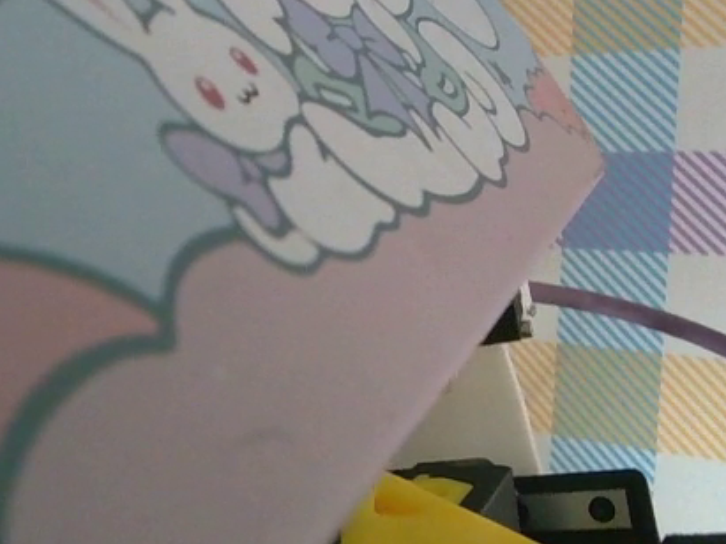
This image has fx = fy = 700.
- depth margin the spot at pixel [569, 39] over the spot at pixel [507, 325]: 45.4 centimetres
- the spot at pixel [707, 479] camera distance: 63.0 centimetres
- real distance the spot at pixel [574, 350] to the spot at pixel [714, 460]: 14.3 centimetres
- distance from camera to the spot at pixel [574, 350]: 66.2 centimetres
